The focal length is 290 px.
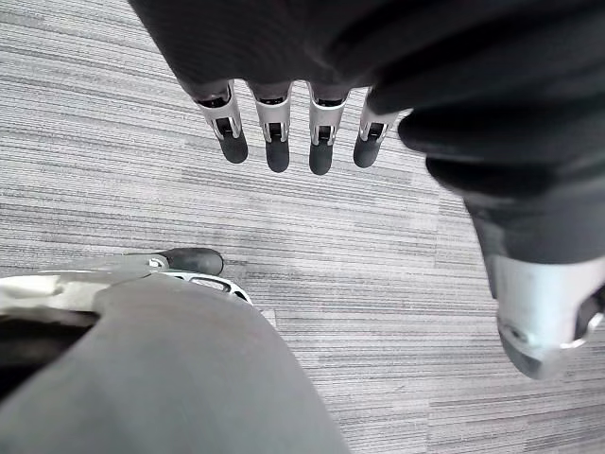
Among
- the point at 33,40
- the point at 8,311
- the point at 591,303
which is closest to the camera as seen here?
the point at 591,303

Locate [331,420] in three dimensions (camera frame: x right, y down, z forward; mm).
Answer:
(7, 69, 106)

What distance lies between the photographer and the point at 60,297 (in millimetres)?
120

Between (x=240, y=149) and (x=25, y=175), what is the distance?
59.6 centimetres

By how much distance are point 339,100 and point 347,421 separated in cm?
73.9

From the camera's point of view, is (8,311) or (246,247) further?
(246,247)

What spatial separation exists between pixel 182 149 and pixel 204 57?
57.6cm

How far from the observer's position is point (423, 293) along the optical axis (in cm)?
73.6

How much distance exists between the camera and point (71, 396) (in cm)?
7.3

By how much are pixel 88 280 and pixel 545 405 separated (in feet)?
3.817

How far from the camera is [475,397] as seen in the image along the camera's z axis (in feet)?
2.517

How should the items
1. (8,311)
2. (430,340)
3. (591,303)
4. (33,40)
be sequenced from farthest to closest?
(430,340) > (33,40) > (8,311) > (591,303)

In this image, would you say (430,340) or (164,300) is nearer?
(164,300)

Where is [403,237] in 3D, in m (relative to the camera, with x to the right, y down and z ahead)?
(0.232, 0.008, 0.725)

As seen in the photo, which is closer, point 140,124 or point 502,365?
point 140,124

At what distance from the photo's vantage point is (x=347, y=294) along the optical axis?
2.222 ft

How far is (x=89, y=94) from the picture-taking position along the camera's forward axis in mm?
542

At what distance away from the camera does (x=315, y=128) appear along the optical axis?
0.492 ft

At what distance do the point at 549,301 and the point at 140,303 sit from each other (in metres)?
0.142

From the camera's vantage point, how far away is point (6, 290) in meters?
0.127

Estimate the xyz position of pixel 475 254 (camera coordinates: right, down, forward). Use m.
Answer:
(0.449, 0.056, 0.789)

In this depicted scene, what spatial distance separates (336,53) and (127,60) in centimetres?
68.6

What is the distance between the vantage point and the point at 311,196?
0.659 meters
